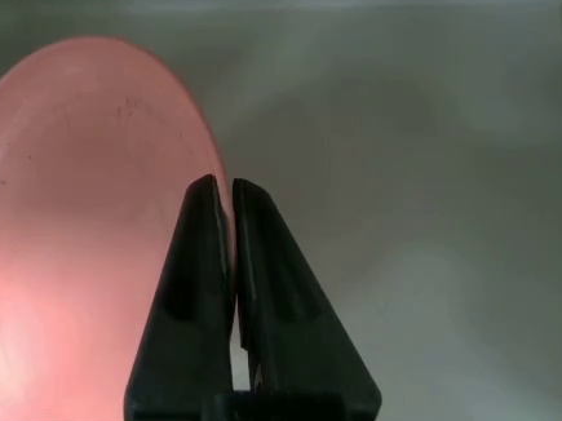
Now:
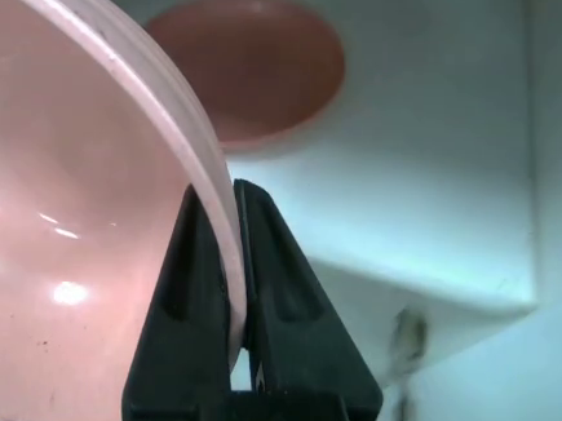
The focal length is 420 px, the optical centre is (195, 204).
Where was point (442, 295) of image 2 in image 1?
out of view
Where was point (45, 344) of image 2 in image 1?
out of view
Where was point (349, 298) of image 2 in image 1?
out of view
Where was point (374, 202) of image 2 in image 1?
out of view
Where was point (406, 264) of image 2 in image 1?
out of view
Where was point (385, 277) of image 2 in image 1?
out of view
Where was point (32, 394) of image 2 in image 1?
out of view
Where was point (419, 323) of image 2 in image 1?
out of view
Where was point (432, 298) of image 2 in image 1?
out of view
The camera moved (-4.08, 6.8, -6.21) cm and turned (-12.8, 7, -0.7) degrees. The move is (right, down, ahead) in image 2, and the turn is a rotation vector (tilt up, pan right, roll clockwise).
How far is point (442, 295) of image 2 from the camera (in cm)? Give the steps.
Same point in image 1: out of view, so can't triangulate
Estimated depth ≈ 22.7 cm
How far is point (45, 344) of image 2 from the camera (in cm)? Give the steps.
Same point in image 1: out of view, so can't triangulate
Estimated depth ≈ 15.6 cm
